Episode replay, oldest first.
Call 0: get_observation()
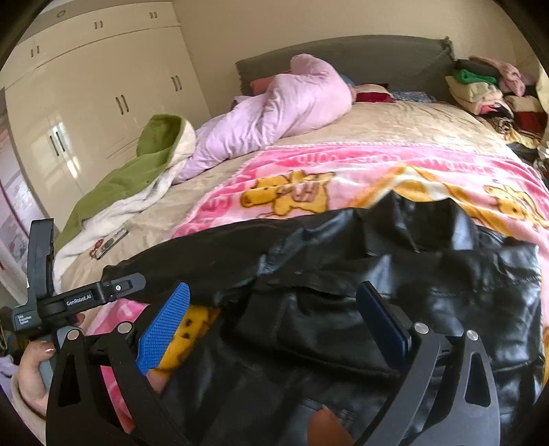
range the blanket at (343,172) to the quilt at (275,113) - 47cm.
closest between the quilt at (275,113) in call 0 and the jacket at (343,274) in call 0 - The jacket.
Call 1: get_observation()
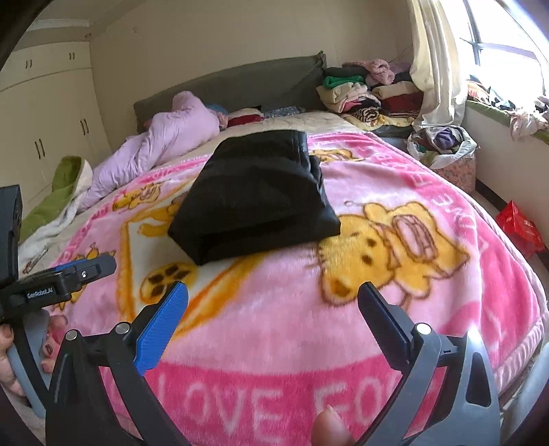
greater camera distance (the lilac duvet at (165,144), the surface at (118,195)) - The lilac duvet at (165,144).
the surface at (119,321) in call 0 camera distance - 27cm.
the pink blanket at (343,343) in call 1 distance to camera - 15cm.
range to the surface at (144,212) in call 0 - 67cm.
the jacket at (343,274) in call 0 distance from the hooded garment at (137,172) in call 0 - 77cm.
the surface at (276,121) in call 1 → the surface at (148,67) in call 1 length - 184cm.
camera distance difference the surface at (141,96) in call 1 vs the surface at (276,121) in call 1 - 39cm.
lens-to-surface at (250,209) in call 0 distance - 45cm.
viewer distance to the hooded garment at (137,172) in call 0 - 65cm.
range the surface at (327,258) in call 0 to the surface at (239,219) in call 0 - 22cm.
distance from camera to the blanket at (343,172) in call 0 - 46cm.
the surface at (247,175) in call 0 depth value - 57cm.
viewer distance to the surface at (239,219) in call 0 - 43cm.
